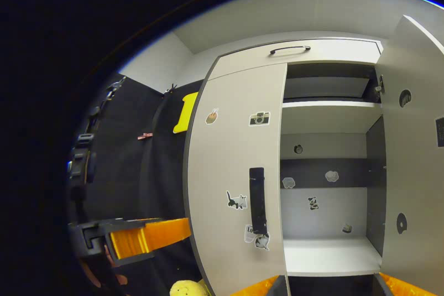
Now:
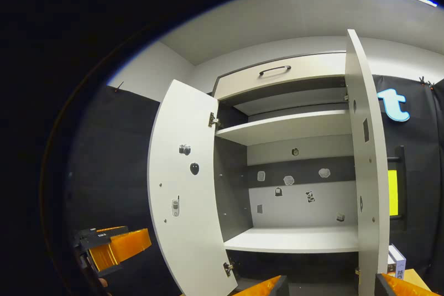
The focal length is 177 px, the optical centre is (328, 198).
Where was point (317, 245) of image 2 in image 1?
[326, 263]
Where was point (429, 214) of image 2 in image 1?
hidden
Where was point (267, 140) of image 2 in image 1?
hidden
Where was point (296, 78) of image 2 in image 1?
[316, 60]
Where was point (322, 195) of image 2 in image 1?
[328, 201]
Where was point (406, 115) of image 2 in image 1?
hidden
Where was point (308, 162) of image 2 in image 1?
[312, 162]
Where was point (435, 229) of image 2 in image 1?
hidden
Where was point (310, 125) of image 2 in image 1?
[324, 118]
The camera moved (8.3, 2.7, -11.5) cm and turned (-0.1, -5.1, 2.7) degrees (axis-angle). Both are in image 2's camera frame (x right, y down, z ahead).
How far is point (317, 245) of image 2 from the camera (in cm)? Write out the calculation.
In image 1: (326, 263)
Lens distortion: too large to triangulate
Depth ≈ 53.3 cm
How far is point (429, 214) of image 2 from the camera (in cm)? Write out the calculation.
In image 1: hidden, so can't triangulate
Depth ≈ 79.3 cm
